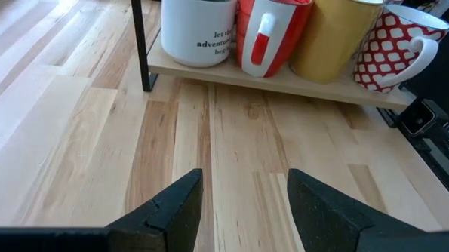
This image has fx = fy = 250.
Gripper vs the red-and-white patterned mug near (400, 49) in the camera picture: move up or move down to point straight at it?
Up, as the camera sees it.
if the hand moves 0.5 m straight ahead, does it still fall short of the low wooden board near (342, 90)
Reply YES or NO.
NO
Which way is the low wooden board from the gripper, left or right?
The answer is right.
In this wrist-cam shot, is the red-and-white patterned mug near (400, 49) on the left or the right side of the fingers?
The red-and-white patterned mug near (400, 49)? right.
